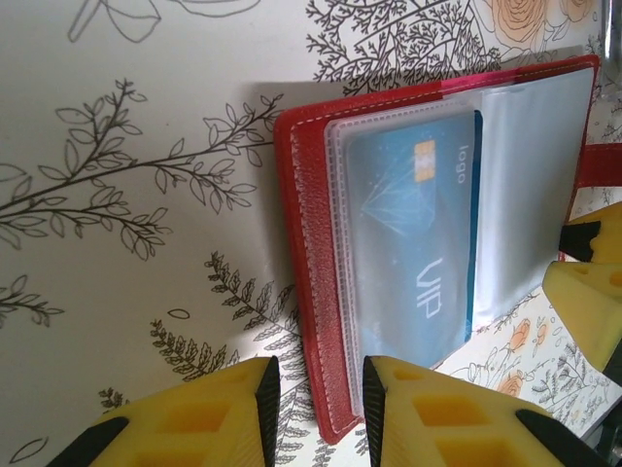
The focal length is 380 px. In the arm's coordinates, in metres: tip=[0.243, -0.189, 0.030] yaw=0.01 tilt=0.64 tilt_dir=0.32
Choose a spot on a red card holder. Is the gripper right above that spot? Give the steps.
Red card holder: at (298, 130)
Going straight down, the gripper lands at: (283, 340)
Gap right in the image ~ 0.002 m
Gap up in the image ~ 0.058 m
Image right, in the arm's axes = (cos(yaw), sin(yaw)) = (cos(0.01), sin(0.01)) = (1.000, 0.010)
Image up, in the arm's axes = (-sin(yaw), cos(yaw)) = (-0.010, 1.000)
Move = gap right * image right + gap up * image up = 0.002 * (1.000, 0.010) + 0.058 * (-0.010, 1.000) = (0.001, 0.058) m
Target = tip + move = (0.243, -0.189) + (0.001, 0.058) = (0.244, -0.131) m
Length of the move = sqrt(0.001**2 + 0.058**2) = 0.058 m
Lined up (within 0.02 m)? 0.058 >= 0.02, so no
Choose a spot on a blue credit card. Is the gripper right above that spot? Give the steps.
Blue credit card: at (413, 175)
Going straight down, the gripper lands at: (283, 340)
Gap right in the image ~ 0.037 m
Gap up in the image ~ 0.046 m
Image right, in the arm's axes = (cos(yaw), sin(yaw)) = (cos(0.01), sin(0.01)) = (1.000, 0.010)
Image up, in the arm's axes = (-sin(yaw), cos(yaw)) = (-0.010, 1.000)
Move = gap right * image right + gap up * image up = 0.037 * (1.000, 0.010) + 0.046 * (-0.010, 1.000) = (0.037, 0.046) m
Target = tip + move = (0.243, -0.189) + (0.037, 0.046) = (0.280, -0.143) m
Length of the move = sqrt(0.037**2 + 0.046**2) = 0.059 m
Lined up (within 0.02 m)? 0.059 >= 0.02, so no
